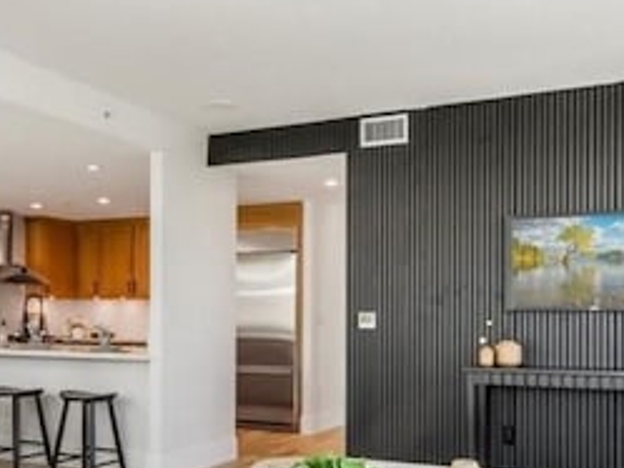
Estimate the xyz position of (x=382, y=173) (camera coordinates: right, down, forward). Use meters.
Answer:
(0.49, -0.40, 5.40)

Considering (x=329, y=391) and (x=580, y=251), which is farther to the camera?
(x=329, y=391)

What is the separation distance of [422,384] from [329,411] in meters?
2.91

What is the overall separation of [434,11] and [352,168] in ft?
6.58

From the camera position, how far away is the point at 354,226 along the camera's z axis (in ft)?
18.0

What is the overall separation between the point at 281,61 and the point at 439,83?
1.04 metres

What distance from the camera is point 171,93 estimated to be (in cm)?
492

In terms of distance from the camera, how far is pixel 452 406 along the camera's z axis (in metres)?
4.98

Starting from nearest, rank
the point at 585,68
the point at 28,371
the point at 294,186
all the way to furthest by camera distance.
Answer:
the point at 585,68 → the point at 28,371 → the point at 294,186

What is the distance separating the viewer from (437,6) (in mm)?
3537

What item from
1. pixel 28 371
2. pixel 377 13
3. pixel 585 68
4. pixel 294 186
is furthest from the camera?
pixel 294 186

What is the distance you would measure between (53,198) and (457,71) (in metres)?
5.04

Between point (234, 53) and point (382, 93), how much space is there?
114 cm

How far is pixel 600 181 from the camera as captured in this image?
4717mm

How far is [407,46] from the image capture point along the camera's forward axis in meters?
4.06

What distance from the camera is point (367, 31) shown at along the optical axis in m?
3.84

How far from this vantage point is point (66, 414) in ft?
17.8

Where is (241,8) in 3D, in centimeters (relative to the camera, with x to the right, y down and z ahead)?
(-31, -99, 357)

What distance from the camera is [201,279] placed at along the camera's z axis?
575 cm

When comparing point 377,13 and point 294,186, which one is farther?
point 294,186

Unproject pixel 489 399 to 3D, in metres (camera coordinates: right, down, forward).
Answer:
(1.16, 1.08, 4.89)

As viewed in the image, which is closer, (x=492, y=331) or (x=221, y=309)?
(x=492, y=331)

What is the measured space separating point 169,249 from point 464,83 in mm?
2266
